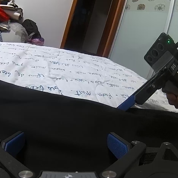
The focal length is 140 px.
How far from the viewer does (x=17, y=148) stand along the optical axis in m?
0.107

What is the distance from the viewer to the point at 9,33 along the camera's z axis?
1664 millimetres

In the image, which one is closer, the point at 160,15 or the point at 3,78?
the point at 3,78

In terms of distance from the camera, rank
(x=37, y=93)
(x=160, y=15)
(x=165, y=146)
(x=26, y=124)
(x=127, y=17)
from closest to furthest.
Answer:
(x=165, y=146) < (x=26, y=124) < (x=37, y=93) < (x=160, y=15) < (x=127, y=17)

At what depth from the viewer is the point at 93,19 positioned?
12.157ft

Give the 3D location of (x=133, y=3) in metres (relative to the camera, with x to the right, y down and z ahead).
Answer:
(0.514, -0.930, 1.299)

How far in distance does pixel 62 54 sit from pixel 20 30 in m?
1.645

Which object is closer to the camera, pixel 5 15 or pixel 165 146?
pixel 165 146

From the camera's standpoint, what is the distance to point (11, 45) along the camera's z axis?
0.537 meters

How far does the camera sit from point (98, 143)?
0.526 feet

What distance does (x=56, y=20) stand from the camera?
232.1cm

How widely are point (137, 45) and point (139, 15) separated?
1.082 feet

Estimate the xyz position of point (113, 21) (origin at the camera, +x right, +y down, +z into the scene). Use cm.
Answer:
(31.5, -80.2, 154.1)

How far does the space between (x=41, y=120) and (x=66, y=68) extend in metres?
0.282

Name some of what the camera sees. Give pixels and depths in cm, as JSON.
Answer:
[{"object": "pants", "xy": [31, 116], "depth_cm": 17.7}, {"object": "quilt", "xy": [12, 61], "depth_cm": 35.6}]

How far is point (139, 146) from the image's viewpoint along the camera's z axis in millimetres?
90

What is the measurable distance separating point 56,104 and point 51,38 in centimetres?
248.7

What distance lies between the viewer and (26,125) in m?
0.158
